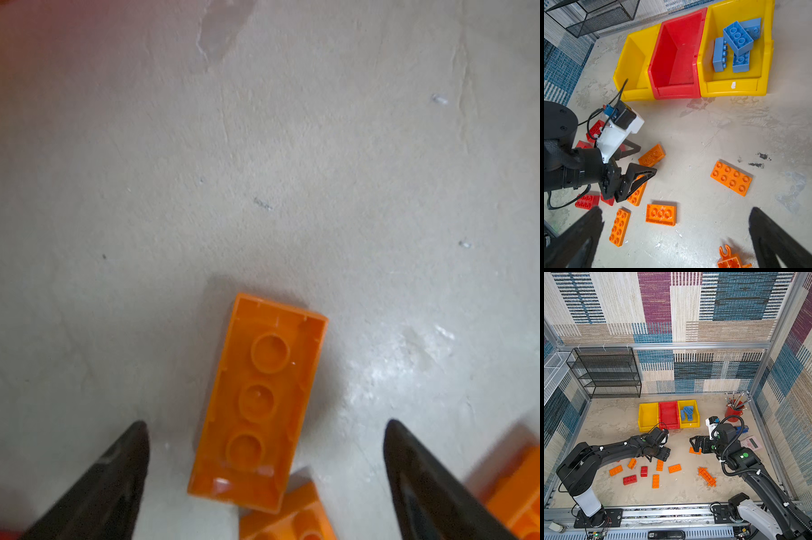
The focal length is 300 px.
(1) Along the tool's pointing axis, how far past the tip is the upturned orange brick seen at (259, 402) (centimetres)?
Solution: That'd be 1.1 centimetres.
